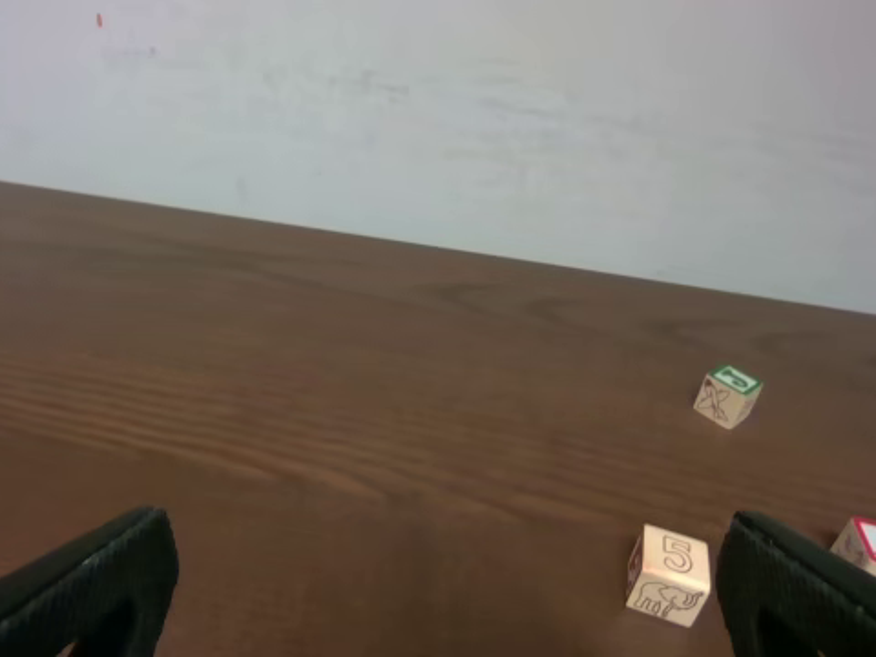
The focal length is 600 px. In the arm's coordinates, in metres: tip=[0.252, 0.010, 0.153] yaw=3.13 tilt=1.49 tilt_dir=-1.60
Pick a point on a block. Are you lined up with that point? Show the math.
Block: at (667, 594)
Where the gripper would land if lowered straight down: below the image
Gap right in the image ≈ 0.123 m
Gap up in the image ≈ 0.103 m
Image right, in the arm's axes = (cos(yaw), sin(yaw)) = (cos(3.13), sin(3.13)) = (-1.000, 0.012)
Image up, in the arm's axes = (-sin(yaw), cos(yaw)) = (-0.012, -1.000)
Move = gap right × image right + gap up × image up = 0.123 × (-1.000, 0.012) + 0.103 × (-0.012, -1.000) = (-0.124, -0.102) m
New position = tip + move = (0.252, 0.010) + (-0.124, -0.102) = (0.128, -0.092) m
Distance to move = √((-0.124)² + (-0.102)²) = 0.161 m
Lined up (within 0.02 m)? 0.161 ≥ 0.02, so no
